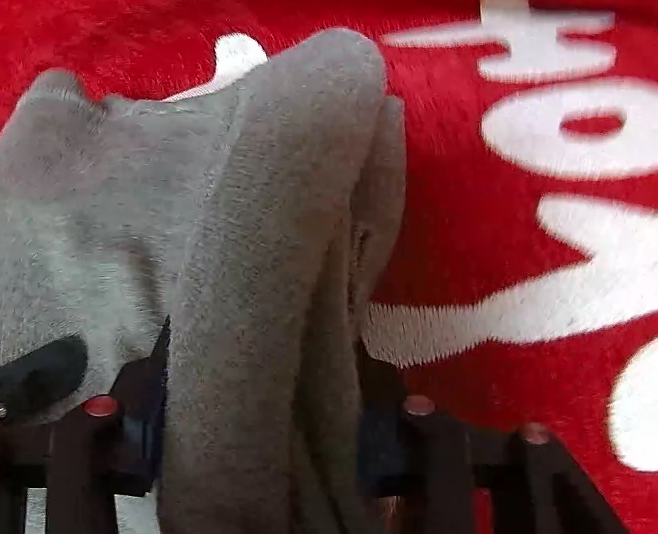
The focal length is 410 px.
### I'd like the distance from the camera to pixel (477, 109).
193 mm

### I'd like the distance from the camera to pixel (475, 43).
220 mm

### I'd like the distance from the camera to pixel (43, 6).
189 mm

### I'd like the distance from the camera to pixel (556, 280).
144 mm

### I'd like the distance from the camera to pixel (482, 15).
232 mm

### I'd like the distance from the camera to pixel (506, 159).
174 mm

